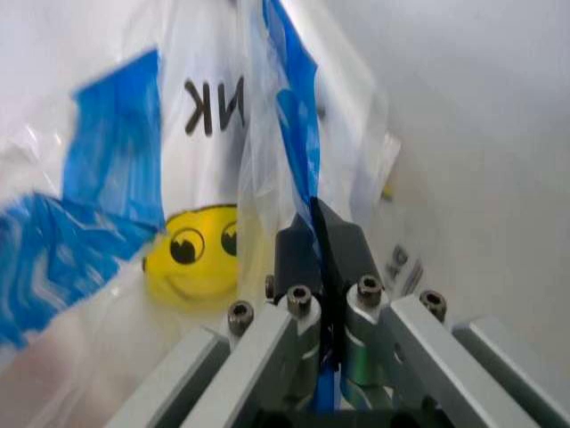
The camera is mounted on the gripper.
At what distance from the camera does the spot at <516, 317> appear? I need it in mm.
Approximately 289 mm.
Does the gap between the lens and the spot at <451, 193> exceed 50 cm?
No.
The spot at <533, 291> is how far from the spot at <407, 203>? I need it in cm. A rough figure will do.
Approximately 13 cm.
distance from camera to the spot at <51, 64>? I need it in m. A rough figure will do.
About 0.39 m from the camera.
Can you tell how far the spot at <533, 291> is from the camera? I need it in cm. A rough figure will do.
Roughly 27 cm.
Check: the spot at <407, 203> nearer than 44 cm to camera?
Yes.
